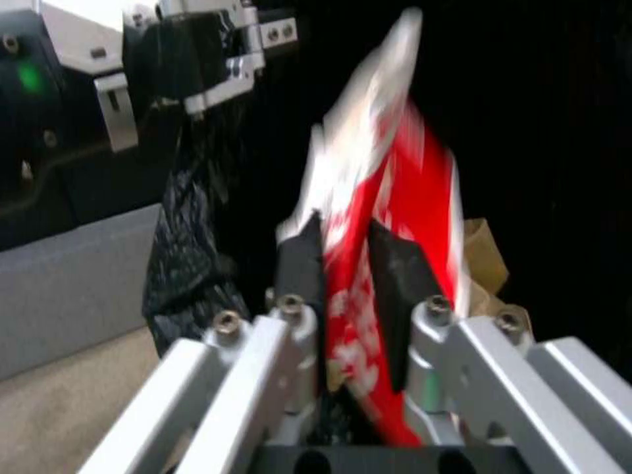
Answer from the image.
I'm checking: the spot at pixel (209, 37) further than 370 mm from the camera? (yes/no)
no

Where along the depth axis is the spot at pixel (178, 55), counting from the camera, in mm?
162 mm

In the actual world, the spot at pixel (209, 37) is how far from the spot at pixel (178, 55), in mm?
17 mm

